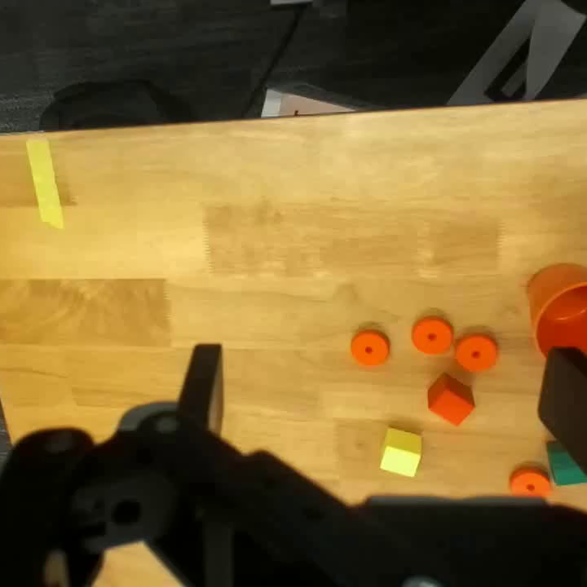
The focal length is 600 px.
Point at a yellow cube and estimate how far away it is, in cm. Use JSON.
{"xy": [403, 443], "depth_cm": 59.1}
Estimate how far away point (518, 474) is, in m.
0.592
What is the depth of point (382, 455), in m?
0.590
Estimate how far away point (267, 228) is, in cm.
56.2
